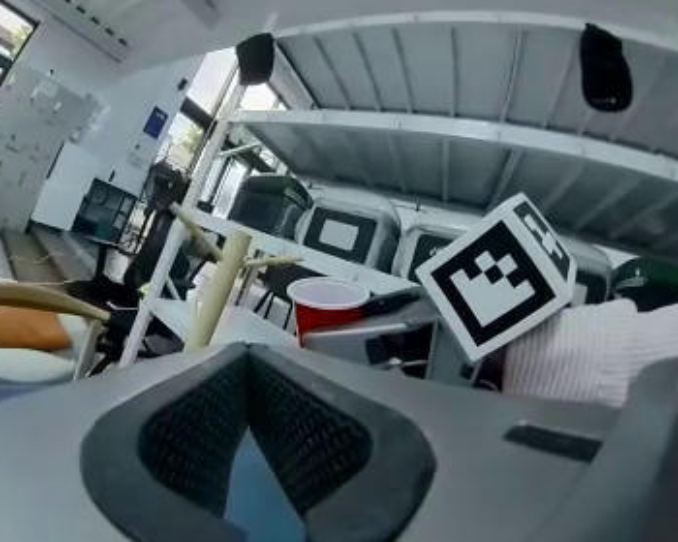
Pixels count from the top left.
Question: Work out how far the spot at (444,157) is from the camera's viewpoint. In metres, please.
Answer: Approx. 0.88 m.

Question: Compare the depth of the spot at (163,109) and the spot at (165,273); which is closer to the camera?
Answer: The spot at (165,273).

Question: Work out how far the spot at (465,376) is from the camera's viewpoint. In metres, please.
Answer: Approx. 0.18 m.

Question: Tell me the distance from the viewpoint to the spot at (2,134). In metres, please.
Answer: Approx. 1.39 m.

